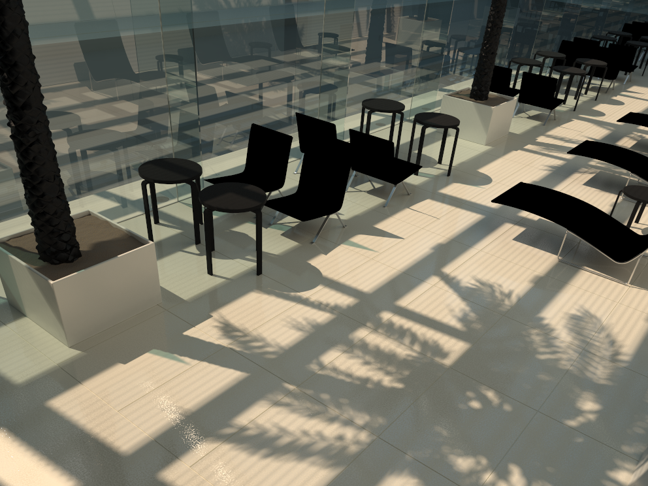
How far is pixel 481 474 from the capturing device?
3.86 metres

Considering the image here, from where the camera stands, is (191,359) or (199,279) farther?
(199,279)

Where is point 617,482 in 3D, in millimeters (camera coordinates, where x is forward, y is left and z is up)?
(3868, -2128, -1709)

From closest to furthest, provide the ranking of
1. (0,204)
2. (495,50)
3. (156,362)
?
(156,362), (0,204), (495,50)

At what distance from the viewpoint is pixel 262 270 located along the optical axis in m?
6.23

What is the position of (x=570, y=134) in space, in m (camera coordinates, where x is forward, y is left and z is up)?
(11.59, -4.77, 2.04)

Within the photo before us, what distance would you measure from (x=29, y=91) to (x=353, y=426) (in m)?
3.37

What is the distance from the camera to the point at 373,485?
3.71 m

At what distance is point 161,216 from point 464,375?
4.27 meters

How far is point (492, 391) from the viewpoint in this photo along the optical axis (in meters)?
4.68

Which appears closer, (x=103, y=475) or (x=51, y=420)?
(x=103, y=475)

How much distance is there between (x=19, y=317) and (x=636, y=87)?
52.3 feet

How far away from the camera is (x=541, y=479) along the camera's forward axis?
3.85 m

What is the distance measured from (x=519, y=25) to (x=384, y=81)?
5509mm

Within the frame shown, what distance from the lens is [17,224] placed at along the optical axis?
600cm

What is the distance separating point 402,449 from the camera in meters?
4.02

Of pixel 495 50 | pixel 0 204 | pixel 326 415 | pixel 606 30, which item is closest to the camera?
pixel 326 415

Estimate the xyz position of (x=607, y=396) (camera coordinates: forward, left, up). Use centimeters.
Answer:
(472, -244, -130)

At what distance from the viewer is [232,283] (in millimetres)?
5949

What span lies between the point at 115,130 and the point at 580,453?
566 cm

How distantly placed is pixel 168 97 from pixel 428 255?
3.53m

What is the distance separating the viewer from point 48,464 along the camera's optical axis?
3702mm

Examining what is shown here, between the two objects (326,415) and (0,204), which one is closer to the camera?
(326,415)
